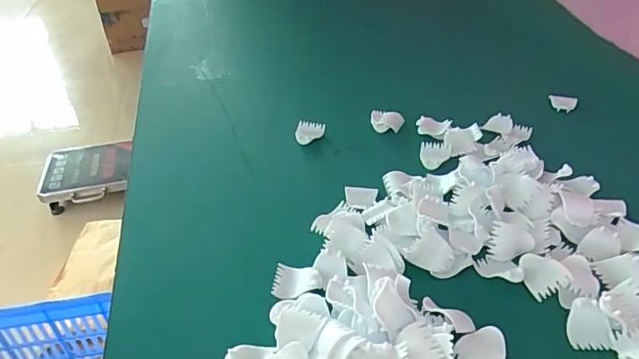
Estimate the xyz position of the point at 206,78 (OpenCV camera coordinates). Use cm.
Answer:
(-18.8, -16.7, 80.1)

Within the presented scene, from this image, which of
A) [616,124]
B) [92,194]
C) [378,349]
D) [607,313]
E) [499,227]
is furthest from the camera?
[92,194]

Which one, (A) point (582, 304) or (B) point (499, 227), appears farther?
(B) point (499, 227)

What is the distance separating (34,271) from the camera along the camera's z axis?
156.6cm

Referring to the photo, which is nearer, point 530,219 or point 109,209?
point 530,219

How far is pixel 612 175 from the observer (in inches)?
27.99

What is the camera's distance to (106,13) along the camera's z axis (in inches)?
85.54

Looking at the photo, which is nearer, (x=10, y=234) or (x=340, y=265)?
(x=340, y=265)

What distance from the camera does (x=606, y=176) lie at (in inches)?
28.10

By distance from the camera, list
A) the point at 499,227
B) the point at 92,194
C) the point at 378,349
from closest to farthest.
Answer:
the point at 378,349 → the point at 499,227 → the point at 92,194

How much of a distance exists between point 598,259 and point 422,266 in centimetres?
18.1

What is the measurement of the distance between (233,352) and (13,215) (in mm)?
1545

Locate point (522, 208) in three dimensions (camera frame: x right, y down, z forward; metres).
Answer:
(0.225, 0.032, 0.537)

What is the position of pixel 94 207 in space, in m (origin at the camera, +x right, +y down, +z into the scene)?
(-0.714, 0.090, 1.533)

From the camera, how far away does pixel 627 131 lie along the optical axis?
2.381 feet

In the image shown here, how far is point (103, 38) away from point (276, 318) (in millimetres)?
2195

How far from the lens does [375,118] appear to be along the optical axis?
0.72 meters

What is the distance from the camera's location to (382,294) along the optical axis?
40.7cm

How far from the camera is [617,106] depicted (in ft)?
2.44

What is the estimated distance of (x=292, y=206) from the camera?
651 millimetres

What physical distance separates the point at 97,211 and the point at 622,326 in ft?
4.82

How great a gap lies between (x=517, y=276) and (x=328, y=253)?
18.3cm

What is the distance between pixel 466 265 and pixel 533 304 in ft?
0.23
